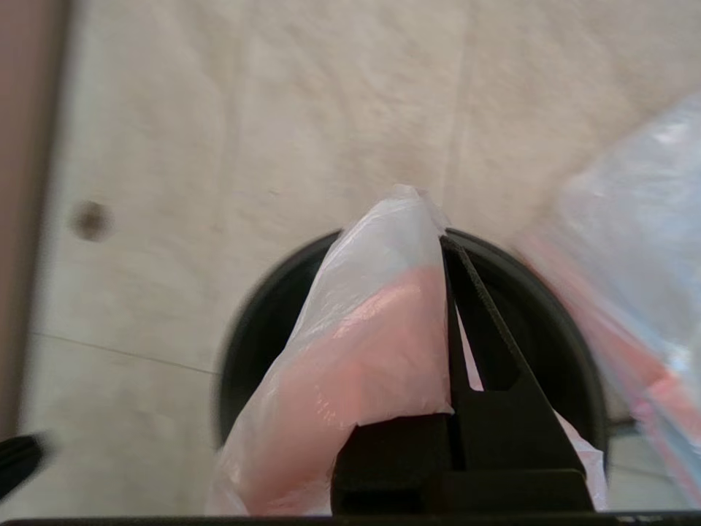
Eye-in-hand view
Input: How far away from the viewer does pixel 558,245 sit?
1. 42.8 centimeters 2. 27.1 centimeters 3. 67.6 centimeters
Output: 1.
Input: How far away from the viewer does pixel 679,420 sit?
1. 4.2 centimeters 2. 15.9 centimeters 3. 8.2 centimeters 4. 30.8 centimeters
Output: 4.
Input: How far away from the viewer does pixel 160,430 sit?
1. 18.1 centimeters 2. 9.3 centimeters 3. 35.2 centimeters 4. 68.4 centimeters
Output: 4.
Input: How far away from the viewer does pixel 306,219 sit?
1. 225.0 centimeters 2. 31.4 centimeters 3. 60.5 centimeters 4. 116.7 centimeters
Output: 3.
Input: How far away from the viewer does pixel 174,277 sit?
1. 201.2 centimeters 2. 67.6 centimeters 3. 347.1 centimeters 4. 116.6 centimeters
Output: 2.
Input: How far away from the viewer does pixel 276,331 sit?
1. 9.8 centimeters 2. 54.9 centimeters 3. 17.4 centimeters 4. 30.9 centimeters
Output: 4.
